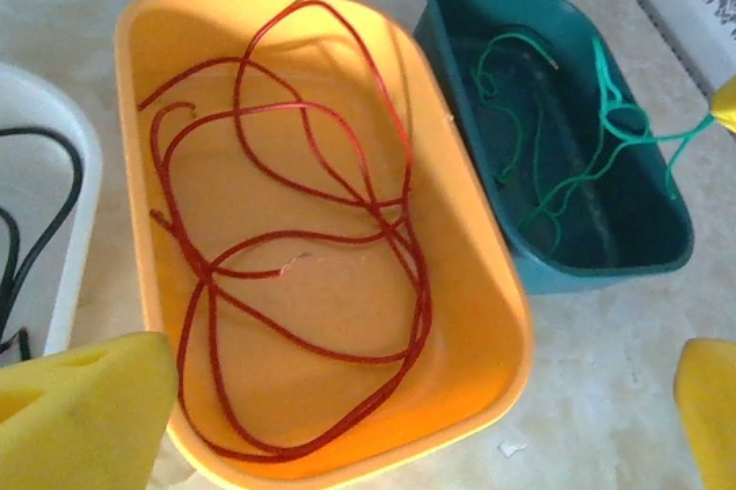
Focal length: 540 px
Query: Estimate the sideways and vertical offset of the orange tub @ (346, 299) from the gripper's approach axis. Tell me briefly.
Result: It's 4.2 cm left and 11.5 cm down.
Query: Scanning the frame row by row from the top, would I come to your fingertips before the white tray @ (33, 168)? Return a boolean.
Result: False.
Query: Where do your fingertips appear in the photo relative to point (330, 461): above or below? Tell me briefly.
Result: The fingertips appear above point (330, 461) in the photo.
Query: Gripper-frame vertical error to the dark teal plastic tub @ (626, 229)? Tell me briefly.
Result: Shift 14.3 cm down.
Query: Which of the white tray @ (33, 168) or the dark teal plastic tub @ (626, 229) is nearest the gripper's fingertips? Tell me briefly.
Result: Closer one's the white tray.
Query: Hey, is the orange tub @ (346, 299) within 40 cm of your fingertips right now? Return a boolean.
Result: true
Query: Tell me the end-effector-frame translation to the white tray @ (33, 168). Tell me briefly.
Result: It's 17.4 cm left, 3.1 cm down and 14.1 cm forward.
